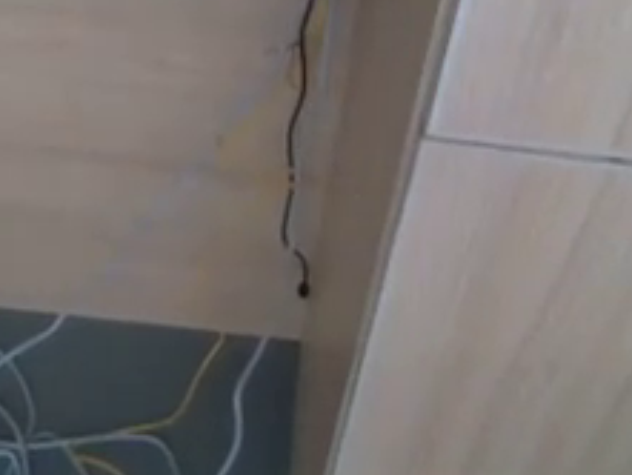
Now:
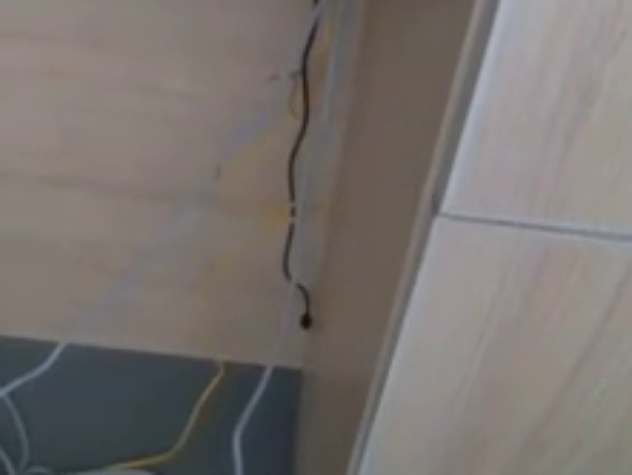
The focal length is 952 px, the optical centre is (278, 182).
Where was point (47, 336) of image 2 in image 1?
[48, 308]
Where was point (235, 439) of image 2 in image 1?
[235, 403]
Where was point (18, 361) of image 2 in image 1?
[21, 332]
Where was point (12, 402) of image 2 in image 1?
[17, 368]
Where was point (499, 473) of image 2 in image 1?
[483, 398]
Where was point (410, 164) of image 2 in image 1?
[399, 100]
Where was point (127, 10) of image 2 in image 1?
out of view
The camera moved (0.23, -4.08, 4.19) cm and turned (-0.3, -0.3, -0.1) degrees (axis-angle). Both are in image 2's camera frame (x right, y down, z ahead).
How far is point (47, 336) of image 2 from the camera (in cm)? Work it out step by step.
Same point in image 1: (48, 308)
Lens distortion: small
Without the rotation = (48, 308) rotated by (0.3, 0.3, 0.1) degrees = (53, 302)
Shift in y = 302 - 336 = -34 px
Pixels from centre = 302 - 182 = 120 px
Depth = (focal length * move down - pixels from centre * move ahead) / shift = (952 * (-4.08) - 120 * 4.19) / (-34) = (-3884.16 - 502.8) / (-34) = -4386.96 / (-34) = 129.0 cm
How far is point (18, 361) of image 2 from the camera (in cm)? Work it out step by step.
Same point in image 1: (21, 332)
Lens distortion: small
Without the rotation = (21, 332) rotated by (0.3, 0.3, 0.1) degrees = (26, 326)
Shift in y = 326 - 361 = -35 px
Pixels from centre = 326 - 182 = 144 px
Depth = (focal length * move down - pixels from centre * move ahead) / shift = (952 * (-4.08) - 144 * 4.19) / (-35) = (-3884.16 - 603.36) / (-35) = -4487.52 / (-35) = 128.2 cm
